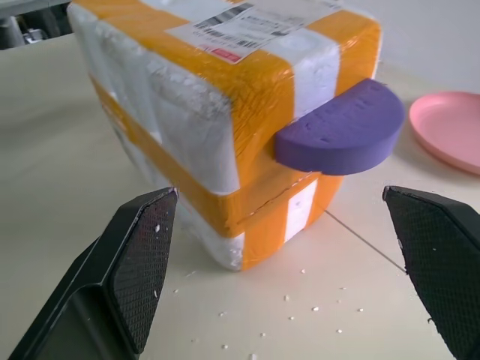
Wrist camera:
[request] To pick up the purple half-disc handle located at (x=341, y=127), how wide is it across?
(A) 0.171 meters (B) 0.090 meters (C) 0.324 meters (D) 0.047 meters
[reply] (D)
